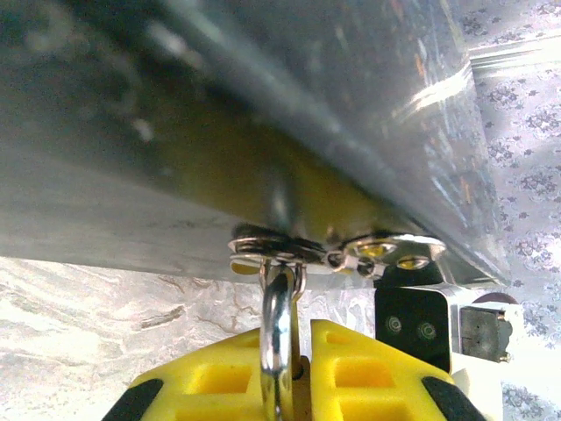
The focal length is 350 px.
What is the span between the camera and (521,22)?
0.593m

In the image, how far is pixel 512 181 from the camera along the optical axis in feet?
1.984

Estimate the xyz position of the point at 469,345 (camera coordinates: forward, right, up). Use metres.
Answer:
(0.161, 0.087, -0.063)

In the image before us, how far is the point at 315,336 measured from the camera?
79mm

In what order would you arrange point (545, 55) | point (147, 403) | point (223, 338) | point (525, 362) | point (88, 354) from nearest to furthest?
point (147, 403), point (88, 354), point (223, 338), point (525, 362), point (545, 55)

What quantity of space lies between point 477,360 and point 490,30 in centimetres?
67.7

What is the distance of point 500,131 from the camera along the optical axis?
25.15 inches

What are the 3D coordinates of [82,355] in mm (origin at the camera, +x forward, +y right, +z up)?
(135, -80, -58)

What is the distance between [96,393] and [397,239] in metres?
0.142

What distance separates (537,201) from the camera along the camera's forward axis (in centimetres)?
57.6

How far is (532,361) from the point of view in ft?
1.702

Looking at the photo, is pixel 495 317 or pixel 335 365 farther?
pixel 495 317

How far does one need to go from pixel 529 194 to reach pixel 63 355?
68.5 centimetres

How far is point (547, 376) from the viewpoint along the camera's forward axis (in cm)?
50.5

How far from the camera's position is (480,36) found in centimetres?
64.1

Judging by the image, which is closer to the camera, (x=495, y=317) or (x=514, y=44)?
(x=495, y=317)

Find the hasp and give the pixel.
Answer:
(324, 251)

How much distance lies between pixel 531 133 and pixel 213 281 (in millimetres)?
664
